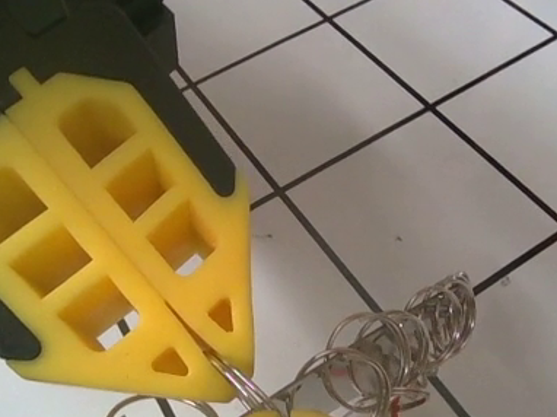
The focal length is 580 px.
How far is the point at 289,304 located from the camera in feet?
0.863

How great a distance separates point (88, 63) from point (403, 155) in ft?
0.760

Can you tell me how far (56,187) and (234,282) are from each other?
3.5 centimetres

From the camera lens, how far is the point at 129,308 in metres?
0.113

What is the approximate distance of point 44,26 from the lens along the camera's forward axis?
3.79 inches

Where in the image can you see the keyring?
(387, 347)

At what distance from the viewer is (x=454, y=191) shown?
0.954ft

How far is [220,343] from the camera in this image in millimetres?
103

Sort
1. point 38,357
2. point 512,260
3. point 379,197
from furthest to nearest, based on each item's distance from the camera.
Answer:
point 379,197 → point 512,260 → point 38,357

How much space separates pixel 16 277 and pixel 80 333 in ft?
0.052

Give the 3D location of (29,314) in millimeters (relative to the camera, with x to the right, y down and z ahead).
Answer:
(-41, 17, 94)

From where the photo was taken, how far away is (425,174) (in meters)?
0.299

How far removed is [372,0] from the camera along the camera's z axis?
0.385m

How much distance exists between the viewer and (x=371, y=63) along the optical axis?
35.1 centimetres

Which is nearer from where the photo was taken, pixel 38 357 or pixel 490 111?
pixel 38 357

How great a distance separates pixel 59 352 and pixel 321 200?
8.29 inches

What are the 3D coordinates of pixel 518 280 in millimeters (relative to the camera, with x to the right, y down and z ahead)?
(109, 33, 259)

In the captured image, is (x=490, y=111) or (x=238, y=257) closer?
(x=238, y=257)
